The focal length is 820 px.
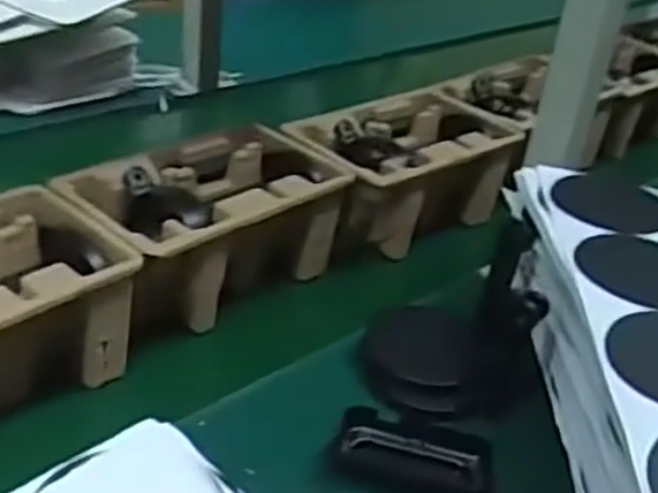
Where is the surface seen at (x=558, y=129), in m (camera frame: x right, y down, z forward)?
(0.206, -0.105, 0.736)

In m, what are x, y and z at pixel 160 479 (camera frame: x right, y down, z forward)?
(-0.083, 0.115, 0.404)

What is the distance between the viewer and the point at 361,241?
0.835m

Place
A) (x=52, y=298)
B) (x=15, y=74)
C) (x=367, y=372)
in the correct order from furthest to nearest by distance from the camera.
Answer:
(x=15, y=74)
(x=367, y=372)
(x=52, y=298)

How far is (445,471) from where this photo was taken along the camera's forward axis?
0.566 meters

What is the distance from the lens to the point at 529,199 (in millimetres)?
677

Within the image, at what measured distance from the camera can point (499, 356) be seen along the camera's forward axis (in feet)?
2.181

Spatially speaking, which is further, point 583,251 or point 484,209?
point 484,209

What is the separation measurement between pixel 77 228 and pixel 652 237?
0.437 m

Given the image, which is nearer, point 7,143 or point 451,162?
point 451,162

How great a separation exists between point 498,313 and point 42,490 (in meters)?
0.396

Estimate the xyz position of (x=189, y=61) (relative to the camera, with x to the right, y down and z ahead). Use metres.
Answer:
(-0.190, -0.253, 1.123)

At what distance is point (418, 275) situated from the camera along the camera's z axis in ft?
2.770

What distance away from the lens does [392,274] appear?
0.846m

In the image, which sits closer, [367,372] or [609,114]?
[367,372]

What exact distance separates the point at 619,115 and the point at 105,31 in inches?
26.46

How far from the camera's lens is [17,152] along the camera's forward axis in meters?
1.062

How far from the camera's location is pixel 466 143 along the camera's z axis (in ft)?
2.714

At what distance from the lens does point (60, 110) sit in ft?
3.503

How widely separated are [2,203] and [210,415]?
9.19 inches

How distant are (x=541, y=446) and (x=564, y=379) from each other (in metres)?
0.052

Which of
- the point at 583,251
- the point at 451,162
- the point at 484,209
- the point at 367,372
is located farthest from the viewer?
the point at 484,209

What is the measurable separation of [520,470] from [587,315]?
12.0 cm
